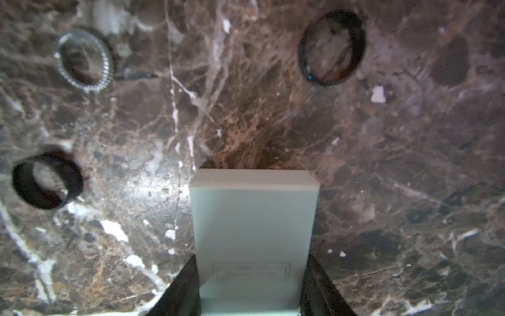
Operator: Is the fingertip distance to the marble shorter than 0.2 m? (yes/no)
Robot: yes
